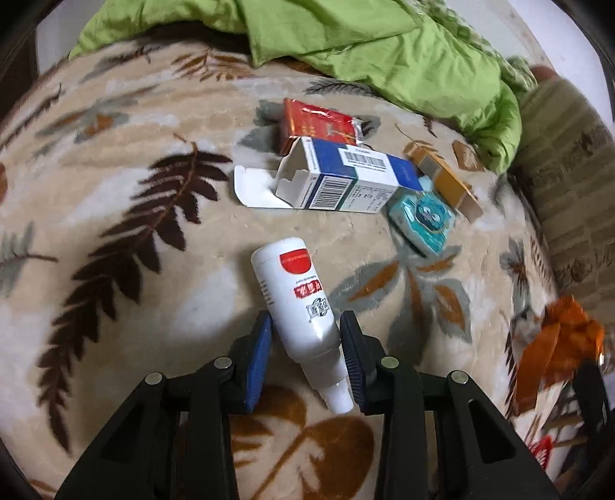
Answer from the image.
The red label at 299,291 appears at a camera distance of 9.6 cm.
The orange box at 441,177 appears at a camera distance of 20.5 cm.
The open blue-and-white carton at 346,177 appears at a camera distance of 14.6 cm.
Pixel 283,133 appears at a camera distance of 17.5 cm.
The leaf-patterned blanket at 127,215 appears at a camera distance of 11.6 cm.
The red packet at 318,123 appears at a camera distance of 18.0 cm.
